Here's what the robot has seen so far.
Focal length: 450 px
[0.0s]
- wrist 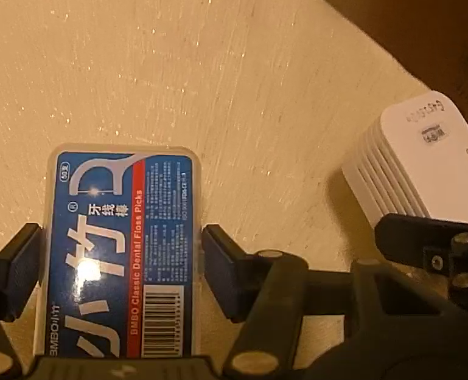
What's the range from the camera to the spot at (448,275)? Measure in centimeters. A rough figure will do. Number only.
15
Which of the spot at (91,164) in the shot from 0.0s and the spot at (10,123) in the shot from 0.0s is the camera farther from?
spot at (10,123) in the shot from 0.0s
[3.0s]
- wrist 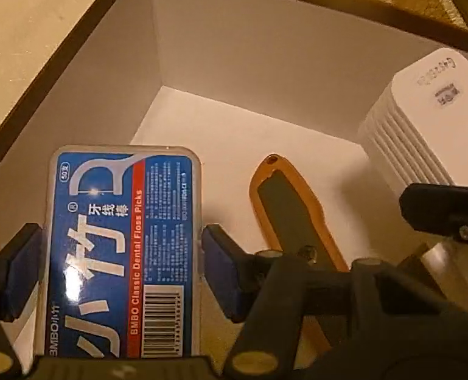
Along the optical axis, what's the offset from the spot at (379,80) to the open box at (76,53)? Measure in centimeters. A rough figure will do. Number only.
-5
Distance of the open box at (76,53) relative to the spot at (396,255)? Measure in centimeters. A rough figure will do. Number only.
22
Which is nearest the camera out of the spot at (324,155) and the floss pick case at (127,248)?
floss pick case at (127,248)
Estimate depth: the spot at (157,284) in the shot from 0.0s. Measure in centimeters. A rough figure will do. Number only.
14
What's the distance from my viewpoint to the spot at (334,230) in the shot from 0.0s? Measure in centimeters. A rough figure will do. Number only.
23
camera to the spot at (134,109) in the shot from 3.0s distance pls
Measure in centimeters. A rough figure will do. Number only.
28
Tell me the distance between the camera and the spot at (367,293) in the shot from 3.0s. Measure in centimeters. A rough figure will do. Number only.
9
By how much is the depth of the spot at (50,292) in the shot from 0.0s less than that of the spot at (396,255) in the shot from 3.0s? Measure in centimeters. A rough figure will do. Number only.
14
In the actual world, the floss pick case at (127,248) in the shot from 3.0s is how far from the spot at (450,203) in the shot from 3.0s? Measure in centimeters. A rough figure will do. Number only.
11
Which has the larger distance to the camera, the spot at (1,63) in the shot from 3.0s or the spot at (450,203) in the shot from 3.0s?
spot at (1,63) in the shot from 3.0s
